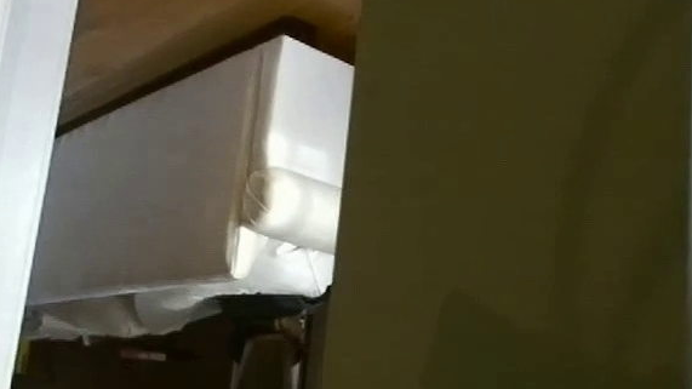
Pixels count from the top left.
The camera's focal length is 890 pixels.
camera depth of the spot at (339, 11): 3.02 meters
distance from camera to the spot at (198, 285): 3.04 meters
the spot at (96, 30) camera distance: 3.34 meters
spatial distance the spot at (339, 11) to the spot at (198, 285): 1.04 meters
front-most of the spot at (315, 270), the spot at (9, 12): the spot at (9, 12)
the spot at (179, 273) z distance from camera: 3.07 meters
